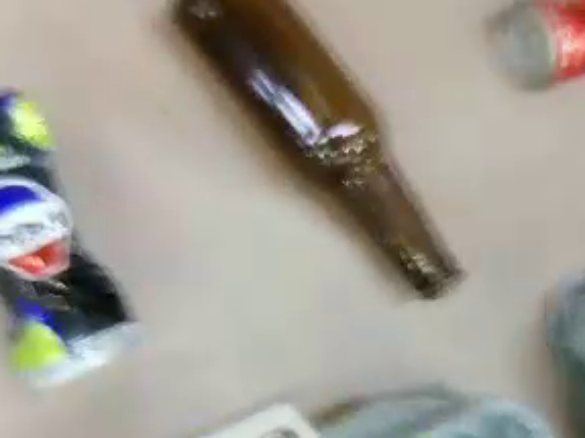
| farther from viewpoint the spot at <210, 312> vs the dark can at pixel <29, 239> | The spot at <210, 312>. |
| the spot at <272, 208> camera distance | 0.377 m. |
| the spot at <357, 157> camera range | 0.347 m. |
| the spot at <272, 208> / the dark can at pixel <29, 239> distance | 0.127 m. |
